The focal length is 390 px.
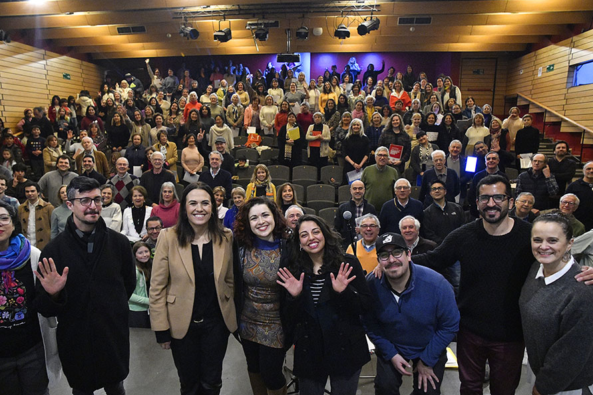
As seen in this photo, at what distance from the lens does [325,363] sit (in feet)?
6.82

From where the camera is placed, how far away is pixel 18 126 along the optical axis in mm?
8608

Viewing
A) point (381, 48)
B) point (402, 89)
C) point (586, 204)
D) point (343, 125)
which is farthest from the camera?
point (381, 48)

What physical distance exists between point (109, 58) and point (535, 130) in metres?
12.9

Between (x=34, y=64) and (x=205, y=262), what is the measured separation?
37.2ft

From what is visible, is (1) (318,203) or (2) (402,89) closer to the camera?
(1) (318,203)

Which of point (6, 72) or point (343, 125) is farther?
point (6, 72)

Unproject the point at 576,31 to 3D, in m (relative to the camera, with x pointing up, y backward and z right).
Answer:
(3.89, -9.89, 6.59)

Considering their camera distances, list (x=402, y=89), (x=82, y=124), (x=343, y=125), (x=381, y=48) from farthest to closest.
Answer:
(x=381, y=48) → (x=402, y=89) → (x=82, y=124) → (x=343, y=125)

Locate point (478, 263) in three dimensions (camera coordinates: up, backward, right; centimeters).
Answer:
(-36, -213, 98)

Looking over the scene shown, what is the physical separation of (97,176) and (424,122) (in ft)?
17.4

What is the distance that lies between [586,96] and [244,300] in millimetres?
10045

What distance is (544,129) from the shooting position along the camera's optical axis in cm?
1109

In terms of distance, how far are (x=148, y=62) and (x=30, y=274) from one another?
473 inches

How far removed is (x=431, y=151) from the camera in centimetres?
604

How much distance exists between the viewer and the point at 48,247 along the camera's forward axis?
1.88m

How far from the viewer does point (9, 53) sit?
31.3 ft

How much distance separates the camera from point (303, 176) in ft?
21.4

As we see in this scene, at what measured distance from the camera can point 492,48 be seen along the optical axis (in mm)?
12092

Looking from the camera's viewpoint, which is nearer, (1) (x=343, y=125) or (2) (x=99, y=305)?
(2) (x=99, y=305)

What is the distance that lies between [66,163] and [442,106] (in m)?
7.35

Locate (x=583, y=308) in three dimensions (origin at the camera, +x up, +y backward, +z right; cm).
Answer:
(-47, -167, 119)

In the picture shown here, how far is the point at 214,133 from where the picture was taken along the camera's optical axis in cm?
674
